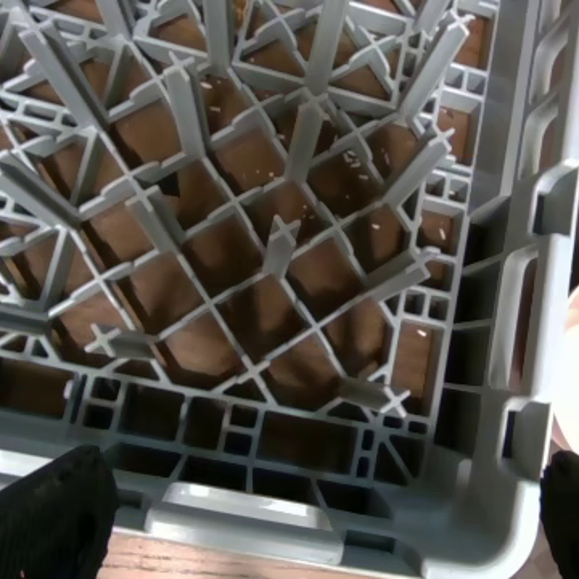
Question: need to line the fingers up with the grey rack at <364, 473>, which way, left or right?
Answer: Going by the photo, right.

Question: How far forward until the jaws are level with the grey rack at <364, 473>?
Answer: 12.7 cm.

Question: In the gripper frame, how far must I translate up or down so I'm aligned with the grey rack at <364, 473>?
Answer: It's 12.9 cm down.

